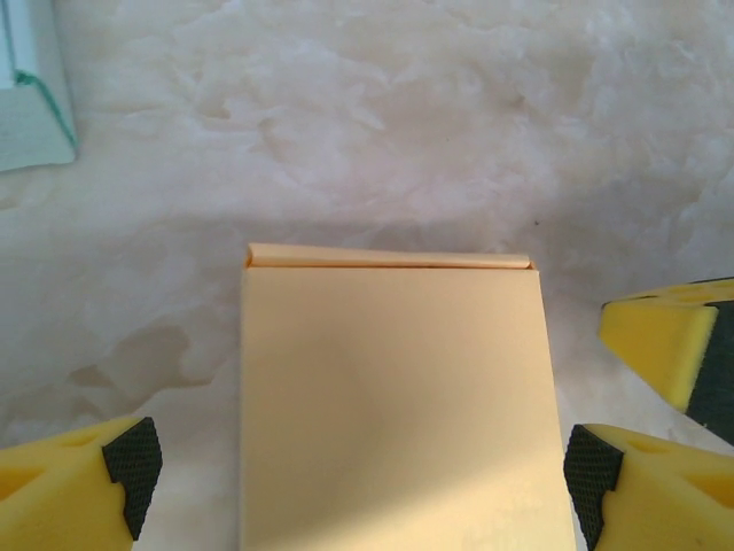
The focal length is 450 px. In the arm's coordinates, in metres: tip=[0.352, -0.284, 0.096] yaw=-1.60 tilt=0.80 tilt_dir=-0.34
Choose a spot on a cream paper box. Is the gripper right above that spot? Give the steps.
Cream paper box: at (401, 431)
Spot straight below the gripper: (323, 436)
Offset right in the picture ≈ 0.023 m
Offset up in the picture ≈ 0.001 m
Picture right, in the arm's axes = (cos(yaw), sin(yaw)) = (cos(-1.60), sin(-1.60)) = (-0.029, -1.000)
Picture up, in the arm's axes = (-sin(yaw), cos(yaw)) = (1.000, -0.029)
Move = offset right × picture right + offset up × picture up = 0.023 × (-0.029, -1.000) + 0.001 × (1.000, -0.029) = (0.000, -0.023) m
New position = tip + move = (0.352, -0.284) + (0.000, -0.023) = (0.352, -0.307) m
Distance to move = √(0.000² + (-0.023)²) = 0.023 m
Lined up (within 0.02 m)? 0.023 ≥ 0.02, so no
